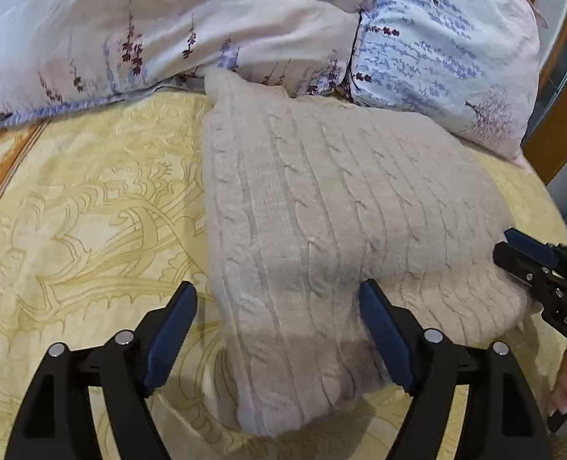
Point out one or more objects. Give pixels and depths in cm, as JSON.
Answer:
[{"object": "floral pillows", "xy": [203, 15], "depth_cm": 16.4}, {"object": "yellow patterned bedspread", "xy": [80, 213], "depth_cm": 13.6}]

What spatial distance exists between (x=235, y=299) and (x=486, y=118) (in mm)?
395

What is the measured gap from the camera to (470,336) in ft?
0.349

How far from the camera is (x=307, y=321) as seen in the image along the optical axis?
0.092 m

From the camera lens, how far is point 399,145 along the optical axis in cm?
15.6

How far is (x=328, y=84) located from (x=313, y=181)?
195 millimetres

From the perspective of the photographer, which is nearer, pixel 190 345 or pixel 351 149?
pixel 190 345

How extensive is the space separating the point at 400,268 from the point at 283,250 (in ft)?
0.189

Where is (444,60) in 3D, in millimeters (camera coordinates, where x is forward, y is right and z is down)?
(215, 194, -199)

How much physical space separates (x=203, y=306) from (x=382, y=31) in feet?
1.029

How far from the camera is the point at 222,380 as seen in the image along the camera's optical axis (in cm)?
10.7

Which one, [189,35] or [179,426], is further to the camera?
[189,35]

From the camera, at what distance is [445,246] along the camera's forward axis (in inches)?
4.85

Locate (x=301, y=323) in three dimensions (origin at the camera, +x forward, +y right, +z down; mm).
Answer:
(91, 7, 34)

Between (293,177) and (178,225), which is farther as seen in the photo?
(178,225)

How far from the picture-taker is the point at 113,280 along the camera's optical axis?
12.0cm

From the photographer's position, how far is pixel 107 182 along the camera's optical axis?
153mm

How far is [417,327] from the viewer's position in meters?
0.078
